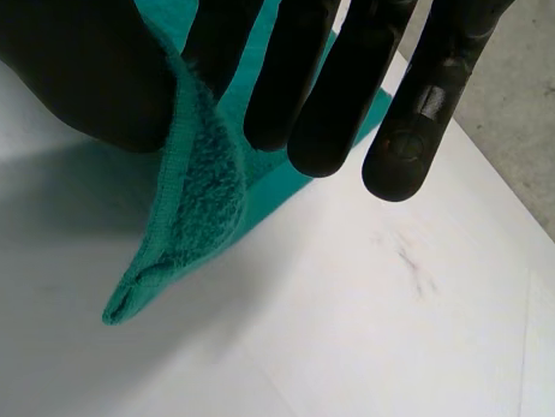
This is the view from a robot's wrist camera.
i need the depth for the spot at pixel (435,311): approx. 11.7 inches
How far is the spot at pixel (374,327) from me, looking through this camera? approx. 9.7 inches
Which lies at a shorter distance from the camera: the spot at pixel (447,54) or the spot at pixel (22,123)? the spot at pixel (447,54)
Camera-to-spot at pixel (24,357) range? approx. 4.9 inches
